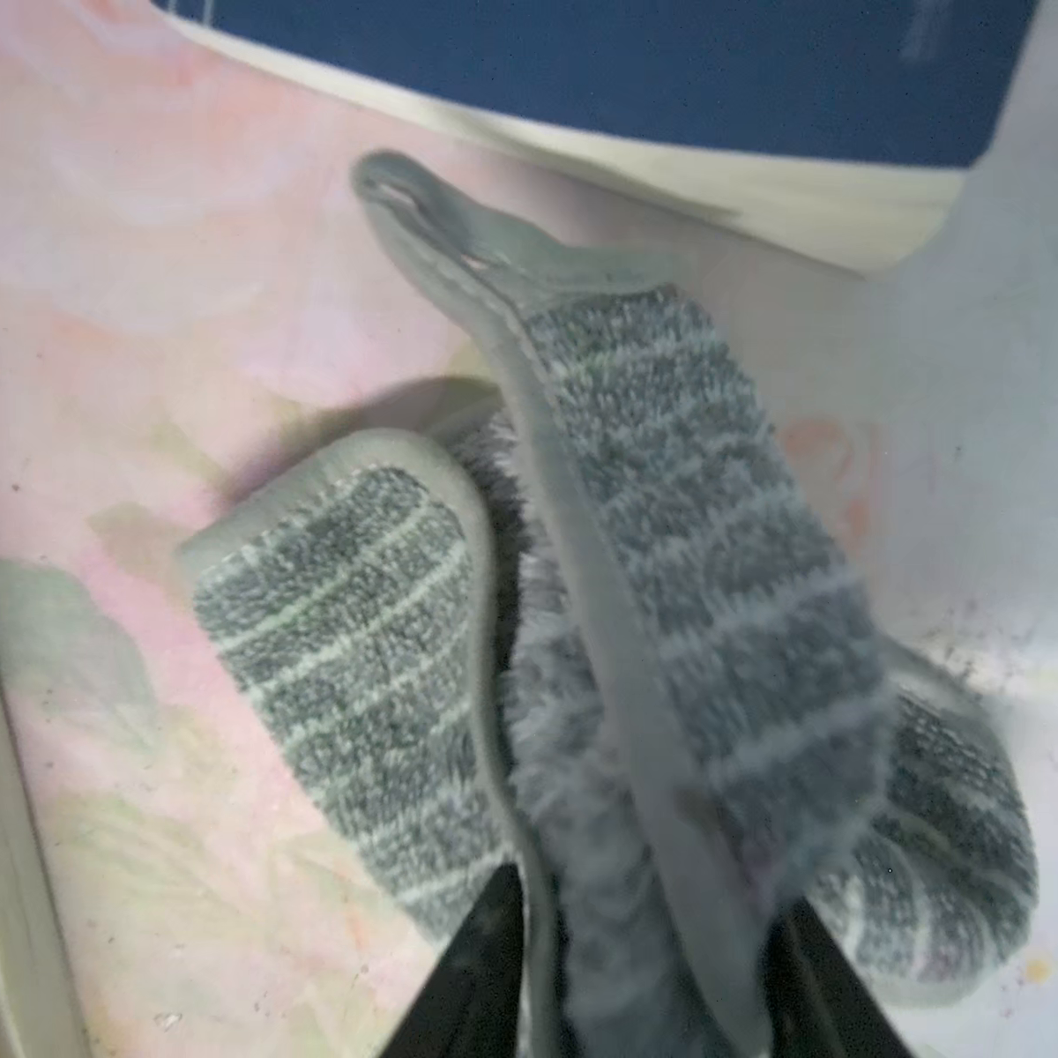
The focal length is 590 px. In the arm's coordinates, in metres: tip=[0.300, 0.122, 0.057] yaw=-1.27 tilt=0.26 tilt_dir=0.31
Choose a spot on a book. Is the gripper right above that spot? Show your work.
Book: pixel (795, 119)
Going straight down, the gripper lands at: (618, 876)
Error right in the image: about 0.025 m
Error up in the image: about 0.106 m
Image right, in the arm's axes = (cos(yaw), sin(yaw)) = (cos(-1.27), sin(-1.27)) = (0.296, -0.955)
Image up, in the arm's axes = (-sin(yaw), cos(yaw)) = (0.955, 0.296)
Move = error right * image right + error up * image up = 0.025 * (0.296, -0.955) + 0.106 * (0.955, 0.296) = (0.109, 0.008) m
Target = tip + move = (0.300, 0.122) + (0.109, 0.008) = (0.409, 0.130) m
Distance to move = sqrt(0.109^2 + 0.008^2) = 0.109 m
Lined up (within 0.02 m)? 0.109 >= 0.02, so no
